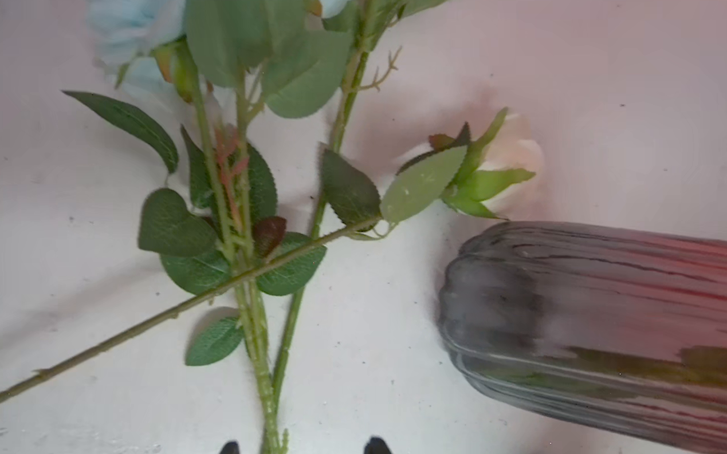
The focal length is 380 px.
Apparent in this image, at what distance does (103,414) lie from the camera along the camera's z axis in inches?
6.32

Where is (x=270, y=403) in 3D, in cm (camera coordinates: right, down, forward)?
(-5.0, 8.8, 19.6)

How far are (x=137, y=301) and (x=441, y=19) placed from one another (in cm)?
24.5

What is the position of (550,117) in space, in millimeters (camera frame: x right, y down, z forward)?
(131, -73, 309)

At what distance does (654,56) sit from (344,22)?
291 millimetres

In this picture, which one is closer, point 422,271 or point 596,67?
point 422,271

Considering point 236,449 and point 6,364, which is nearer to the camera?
point 236,449

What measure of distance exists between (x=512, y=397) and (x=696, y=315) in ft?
0.32

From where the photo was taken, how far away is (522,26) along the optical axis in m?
0.30

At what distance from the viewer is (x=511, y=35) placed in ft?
0.97

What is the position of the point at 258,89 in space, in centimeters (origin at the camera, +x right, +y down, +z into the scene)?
(-4.9, -5.9, 17.3)

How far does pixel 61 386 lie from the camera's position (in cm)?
15.3

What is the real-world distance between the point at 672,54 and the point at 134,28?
0.42 meters

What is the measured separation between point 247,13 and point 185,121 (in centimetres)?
6.2

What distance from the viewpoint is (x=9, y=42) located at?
15.2cm

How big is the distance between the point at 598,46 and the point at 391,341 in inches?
10.64

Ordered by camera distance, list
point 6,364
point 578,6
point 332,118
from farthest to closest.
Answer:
point 578,6, point 332,118, point 6,364

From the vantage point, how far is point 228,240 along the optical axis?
0.17 meters

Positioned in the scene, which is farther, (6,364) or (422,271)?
(422,271)

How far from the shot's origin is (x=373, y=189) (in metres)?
0.21

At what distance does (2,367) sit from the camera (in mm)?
143

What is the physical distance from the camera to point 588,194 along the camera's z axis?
0.32 m

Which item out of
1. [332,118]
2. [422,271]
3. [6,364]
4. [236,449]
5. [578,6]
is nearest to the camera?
[236,449]
